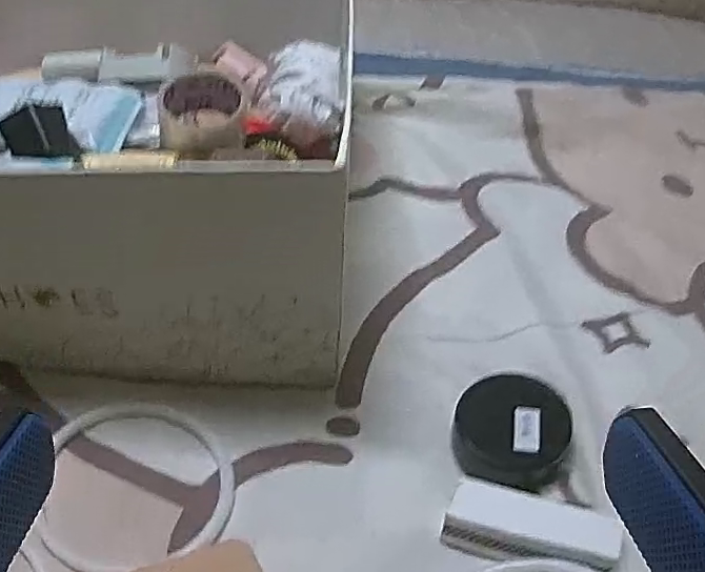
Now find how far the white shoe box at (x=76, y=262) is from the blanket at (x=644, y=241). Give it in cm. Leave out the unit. 30.4
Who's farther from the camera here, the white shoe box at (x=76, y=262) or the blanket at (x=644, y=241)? blanket
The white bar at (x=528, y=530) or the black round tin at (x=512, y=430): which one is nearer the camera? white bar
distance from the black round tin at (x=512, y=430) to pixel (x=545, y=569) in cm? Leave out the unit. 5.8
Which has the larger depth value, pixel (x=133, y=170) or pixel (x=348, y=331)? pixel (x=348, y=331)
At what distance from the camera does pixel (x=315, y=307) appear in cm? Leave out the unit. 24.3
